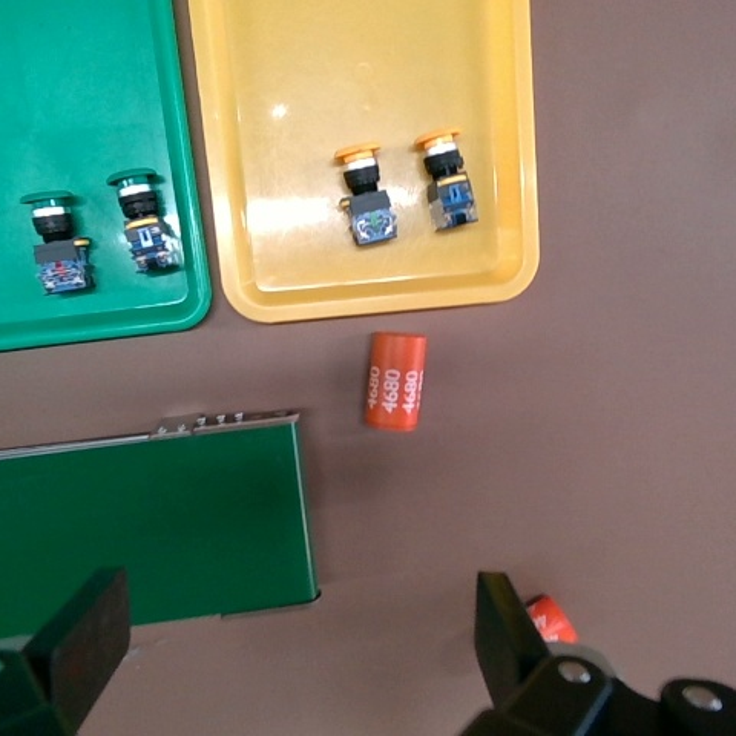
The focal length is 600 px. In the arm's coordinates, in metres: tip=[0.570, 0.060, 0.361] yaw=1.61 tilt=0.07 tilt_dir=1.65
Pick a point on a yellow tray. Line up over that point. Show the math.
Yellow tray: at (304, 80)
Where the gripper would land: (301, 391)
Offset right in the image ~ 0.008 m
Offset up in the image ~ 0.261 m
Image right, in the arm's axes = (cos(yaw), sin(yaw)) = (cos(1.61), sin(1.61)) = (-0.039, 0.999)
Image up, in the arm's axes = (-sin(yaw), cos(yaw)) = (-0.999, -0.039)
Move = offset right * image right + offset up * image up = 0.008 * (-0.039, 0.999) + 0.261 * (-0.999, -0.039) = (-0.261, -0.002) m
New position = tip + move = (0.570, 0.060) + (-0.261, -0.002) = (0.309, 0.058) m
Length of the move = sqrt((-0.261)**2 + (-0.002)**2) = 0.261 m
Lined up before moving (within 0.02 m)? 0.261 >= 0.02, so no
